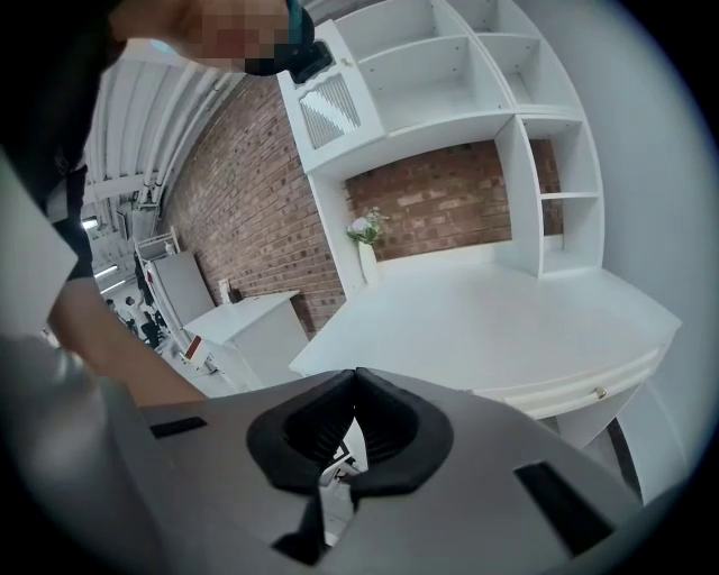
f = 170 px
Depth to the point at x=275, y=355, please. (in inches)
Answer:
About 36.2 inches
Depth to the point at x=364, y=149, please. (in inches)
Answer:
About 18.1 inches
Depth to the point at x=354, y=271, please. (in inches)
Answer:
About 29.0 inches
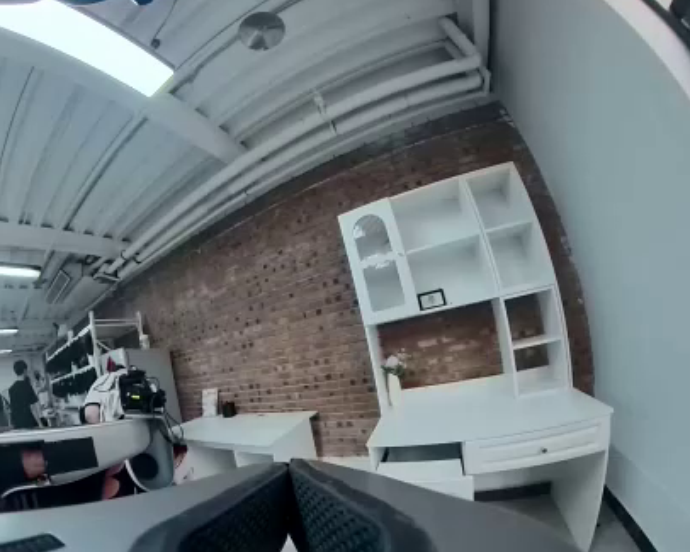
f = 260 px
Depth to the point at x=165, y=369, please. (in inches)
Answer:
About 78.5 inches
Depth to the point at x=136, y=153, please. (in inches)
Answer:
About 60.1 inches
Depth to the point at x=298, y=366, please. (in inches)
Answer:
About 69.0 inches
